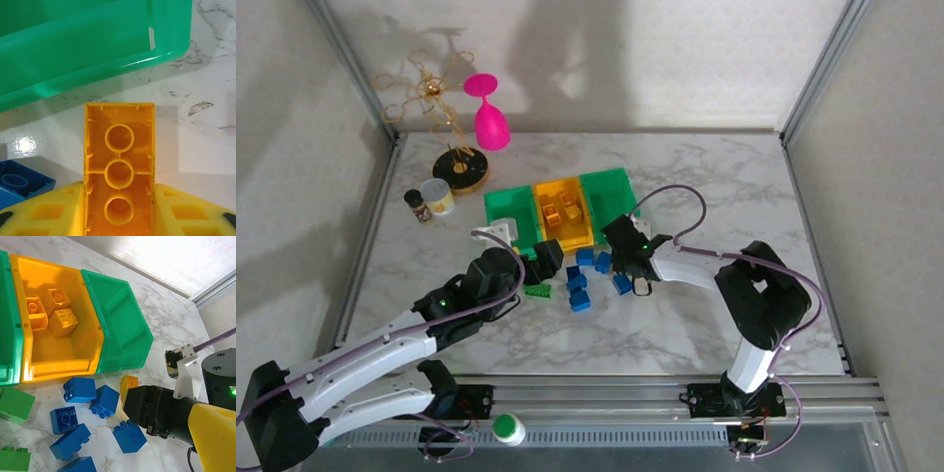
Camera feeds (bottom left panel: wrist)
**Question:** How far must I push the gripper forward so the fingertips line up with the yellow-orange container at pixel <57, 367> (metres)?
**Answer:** 0.159 metres forward.

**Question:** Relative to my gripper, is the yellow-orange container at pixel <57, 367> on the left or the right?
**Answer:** For the yellow-orange container at pixel <57, 367>, it's left.

